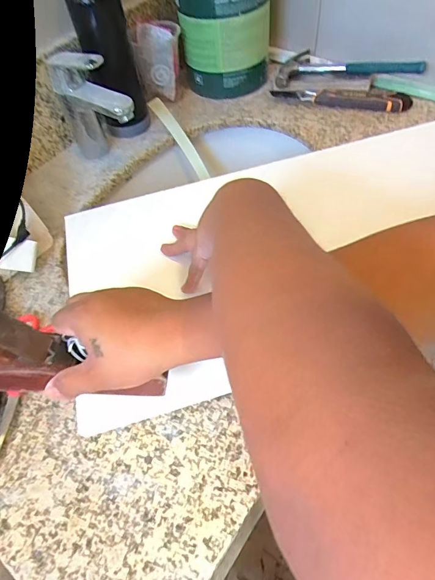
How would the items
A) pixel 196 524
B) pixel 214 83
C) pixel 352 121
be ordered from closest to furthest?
pixel 196 524 < pixel 352 121 < pixel 214 83

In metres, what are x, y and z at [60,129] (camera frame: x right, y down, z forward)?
(-0.275, -0.282, 0.663)

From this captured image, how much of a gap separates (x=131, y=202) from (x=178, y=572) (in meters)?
0.435

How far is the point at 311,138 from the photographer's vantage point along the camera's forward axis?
2.116 ft

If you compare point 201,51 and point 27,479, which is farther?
point 201,51

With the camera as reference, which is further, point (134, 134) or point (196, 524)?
point (134, 134)

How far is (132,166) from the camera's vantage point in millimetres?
668

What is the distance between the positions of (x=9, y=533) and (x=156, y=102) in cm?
61.7

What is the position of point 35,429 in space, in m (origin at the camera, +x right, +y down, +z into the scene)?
(-0.191, 0.146, 0.395)

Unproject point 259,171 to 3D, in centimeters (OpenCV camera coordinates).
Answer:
(6.5, -18.5, 58.9)

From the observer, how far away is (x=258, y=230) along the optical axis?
289mm

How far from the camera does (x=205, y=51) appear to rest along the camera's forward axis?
690mm

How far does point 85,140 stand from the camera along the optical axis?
65.2 cm

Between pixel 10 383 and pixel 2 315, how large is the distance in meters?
0.059

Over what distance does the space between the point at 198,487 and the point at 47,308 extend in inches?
11.42

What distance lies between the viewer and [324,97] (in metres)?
0.691

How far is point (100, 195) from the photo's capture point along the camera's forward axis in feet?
2.032

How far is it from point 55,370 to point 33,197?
1.342 feet

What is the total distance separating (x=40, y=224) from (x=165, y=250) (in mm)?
208

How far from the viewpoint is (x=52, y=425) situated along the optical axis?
395 millimetres

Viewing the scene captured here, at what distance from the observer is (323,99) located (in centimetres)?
69.2

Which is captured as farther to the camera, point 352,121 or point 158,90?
point 158,90

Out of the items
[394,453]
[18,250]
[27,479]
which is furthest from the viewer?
[18,250]
